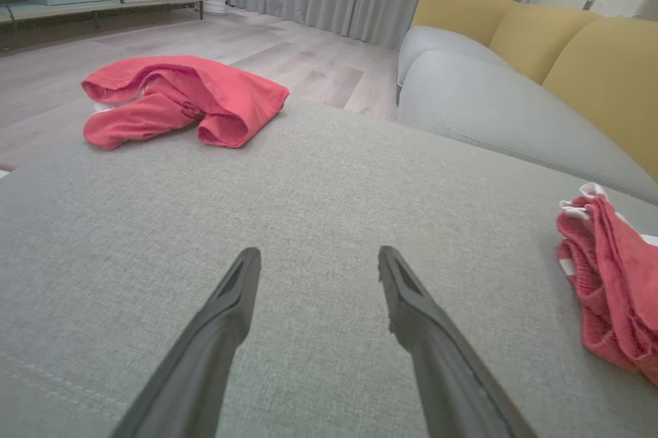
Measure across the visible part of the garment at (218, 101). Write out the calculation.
Physical size ≈ 22.2 cm
Endpoints: (101, 103), (284, 100)
Size in pixels = √((284 − 101)² + (103 − 100)²) = 183 px
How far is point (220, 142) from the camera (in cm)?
30.0
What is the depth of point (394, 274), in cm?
9.0
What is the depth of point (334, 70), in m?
2.060
